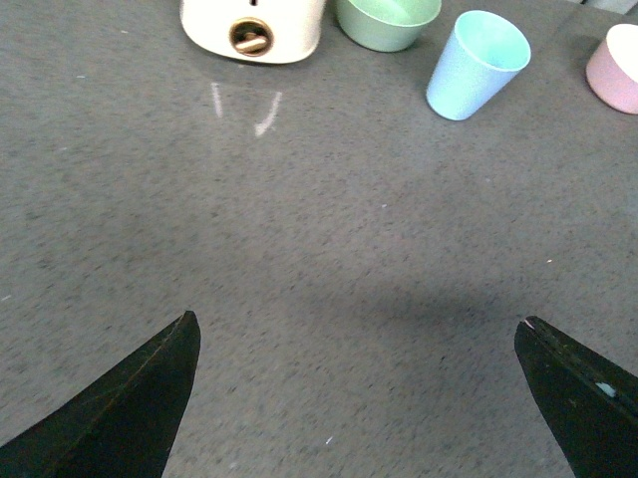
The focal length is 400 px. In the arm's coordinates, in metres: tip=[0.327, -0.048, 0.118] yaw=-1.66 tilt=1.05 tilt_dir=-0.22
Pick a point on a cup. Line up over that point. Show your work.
Cup: at (384, 25)
Where the gripper would land: (260, 413)
Gap right in the picture ≈ 0.088 m
Gap up in the picture ≈ 0.362 m
Picture right, in the arm's axes = (cos(yaw), sin(yaw)) = (cos(-1.66), sin(-1.66)) = (-0.089, -0.996)
Picture up, in the arm's axes = (-sin(yaw), cos(yaw)) = (0.996, -0.089)
Move = gap right * picture right + gap up * picture up = 0.088 * (-0.089, -0.996) + 0.362 * (0.996, -0.089) = (0.353, -0.120) m
Goal = tip + move = (0.327, -0.048) + (0.353, -0.120) = (0.680, -0.168) m
Distance to move = sqrt(0.353^2 + (-0.120)^2) = 0.373 m
Already lined up (within 0.02 m)? 0.373 >= 0.02, so no
